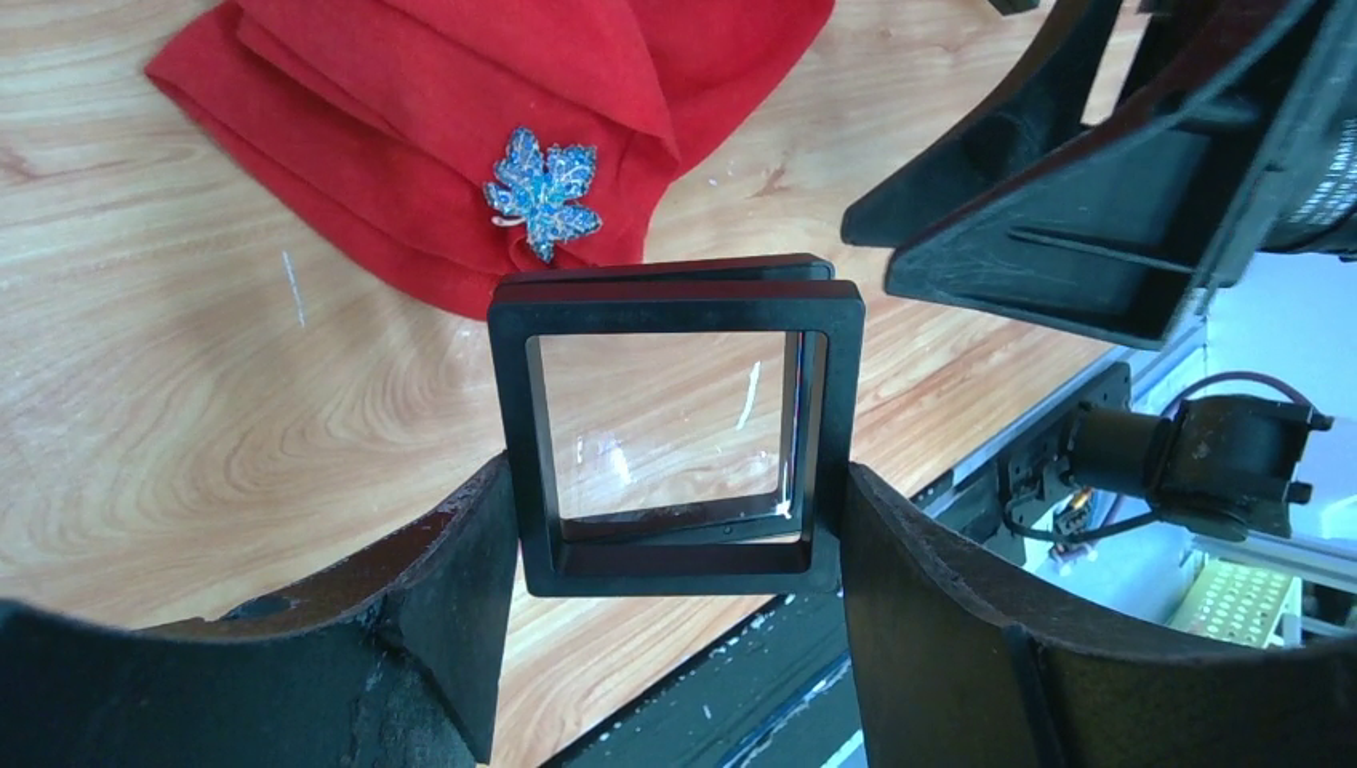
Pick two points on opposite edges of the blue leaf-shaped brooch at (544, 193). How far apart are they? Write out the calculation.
Actual size ≈ 3.9 cm
Edge pixels: (495, 168), (602, 222)
Apparent size = √((602 − 495)² + (222 − 168)²) = 120 px
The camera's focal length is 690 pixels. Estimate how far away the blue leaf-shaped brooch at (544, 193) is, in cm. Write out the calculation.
Depth = focal length × actual size ÷ apparent size = 690 × 3.9 ÷ 120 = 22.4 cm
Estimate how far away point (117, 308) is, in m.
0.186
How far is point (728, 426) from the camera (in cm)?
32.6
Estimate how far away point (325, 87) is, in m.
0.187
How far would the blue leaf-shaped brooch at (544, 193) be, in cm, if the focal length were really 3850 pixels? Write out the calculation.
Depth = focal length × actual size ÷ apparent size = 3850 × 3.9 ÷ 120 = 125.1 cm
